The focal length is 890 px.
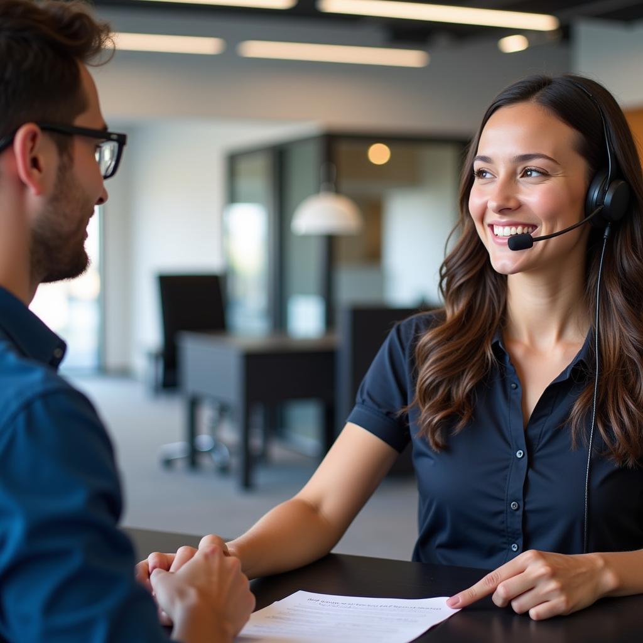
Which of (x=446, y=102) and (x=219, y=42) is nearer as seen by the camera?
(x=219, y=42)

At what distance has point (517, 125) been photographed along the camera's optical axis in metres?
1.62

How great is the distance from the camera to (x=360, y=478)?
159cm

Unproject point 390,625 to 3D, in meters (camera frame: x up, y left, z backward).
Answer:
(-0.38, -0.09, -1.12)

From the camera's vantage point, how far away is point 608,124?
5.31 ft

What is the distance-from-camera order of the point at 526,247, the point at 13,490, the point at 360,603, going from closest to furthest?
1. the point at 13,490
2. the point at 360,603
3. the point at 526,247

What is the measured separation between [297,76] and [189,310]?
2228 millimetres

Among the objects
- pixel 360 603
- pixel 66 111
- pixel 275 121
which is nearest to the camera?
pixel 66 111

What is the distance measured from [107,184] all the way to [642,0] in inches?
296

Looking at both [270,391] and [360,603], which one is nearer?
[360,603]

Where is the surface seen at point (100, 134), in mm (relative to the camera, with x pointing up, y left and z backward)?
(203, 240, -967)

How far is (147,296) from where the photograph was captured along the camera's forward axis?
36.4 ft

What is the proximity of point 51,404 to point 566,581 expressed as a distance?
77 centimetres

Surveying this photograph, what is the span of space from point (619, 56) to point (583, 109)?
17.4 ft

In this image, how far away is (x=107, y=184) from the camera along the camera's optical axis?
37.0 feet

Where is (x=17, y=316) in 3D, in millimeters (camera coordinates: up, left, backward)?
(5, 307, -900)

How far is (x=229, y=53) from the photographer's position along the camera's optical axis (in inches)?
279

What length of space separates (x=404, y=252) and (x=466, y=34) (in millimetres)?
2455

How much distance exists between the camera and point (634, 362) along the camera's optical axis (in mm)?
1593

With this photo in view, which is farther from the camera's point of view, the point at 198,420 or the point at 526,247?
the point at 198,420

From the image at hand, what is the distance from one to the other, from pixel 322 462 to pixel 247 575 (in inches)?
14.1

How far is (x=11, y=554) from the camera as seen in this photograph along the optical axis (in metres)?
0.70

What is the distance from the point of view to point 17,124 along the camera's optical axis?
0.89 metres
